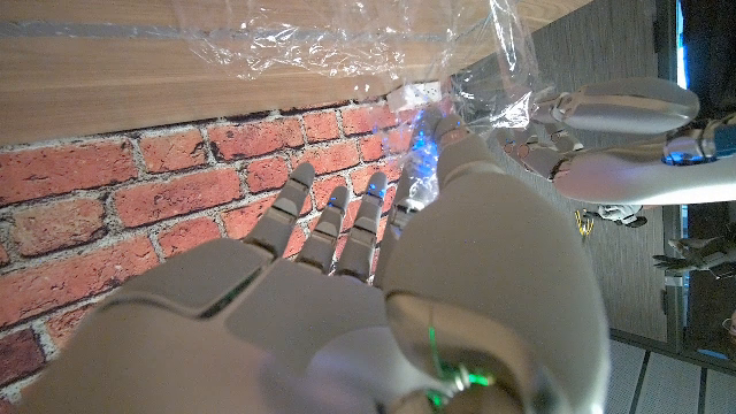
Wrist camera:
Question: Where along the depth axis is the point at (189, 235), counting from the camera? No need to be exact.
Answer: roughly 44 cm

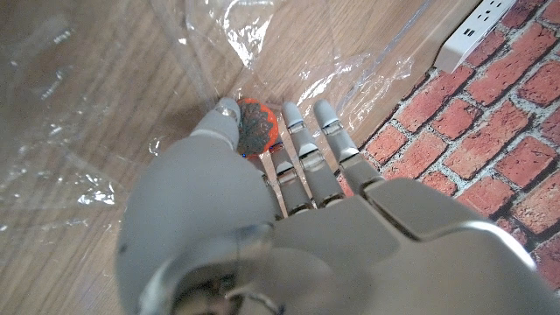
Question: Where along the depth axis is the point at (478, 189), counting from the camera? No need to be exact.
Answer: roughly 41 cm

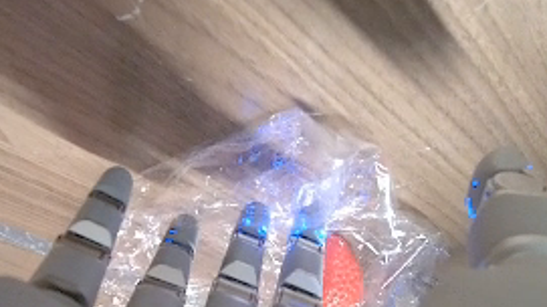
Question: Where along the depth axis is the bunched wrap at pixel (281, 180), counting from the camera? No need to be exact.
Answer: roughly 18 cm

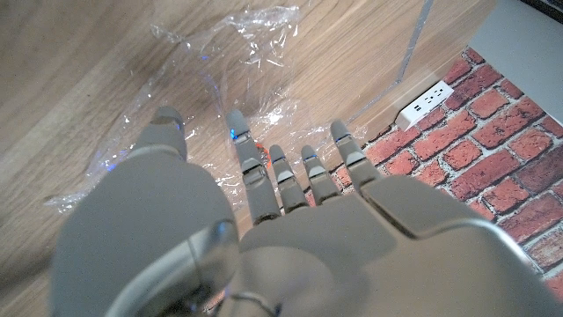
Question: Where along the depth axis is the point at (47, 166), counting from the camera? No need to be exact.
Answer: roughly 15 cm

